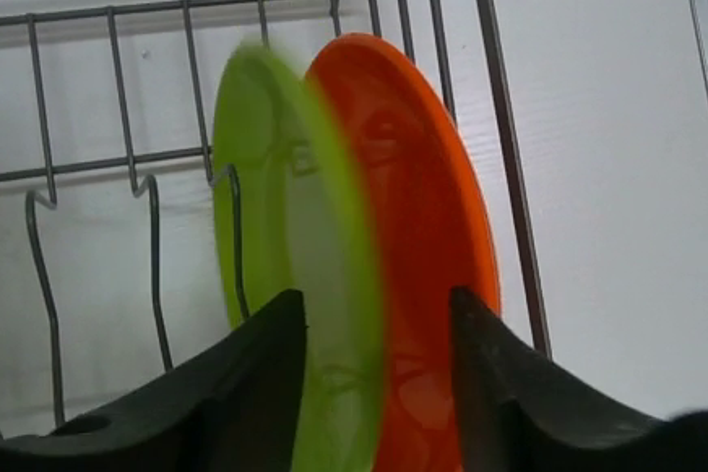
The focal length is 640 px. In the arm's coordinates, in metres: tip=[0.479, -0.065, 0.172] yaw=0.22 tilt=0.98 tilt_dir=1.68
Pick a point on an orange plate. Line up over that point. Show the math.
Orange plate: at (431, 247)
Where the gripper would land: (376, 301)
Gap right in the image: about 0.016 m
Gap up in the image: about 0.013 m
Image right, in the arm's axes = (cos(yaw), sin(yaw)) = (cos(0.22), sin(0.22)) = (0.976, 0.218)
Image up, in the arm's axes = (-sin(yaw), cos(yaw)) = (-0.218, 0.976)
Move = gap right * image right + gap up * image up = 0.016 * (0.976, 0.218) + 0.013 * (-0.218, 0.976) = (0.013, 0.016) m
New position = tip + move = (0.479, -0.065) + (0.013, 0.016) = (0.492, -0.049) m
Distance to move = sqrt(0.013^2 + 0.016^2) = 0.021 m
Lined up before the move (within 0.02 m)? 0.021 >= 0.02, so no
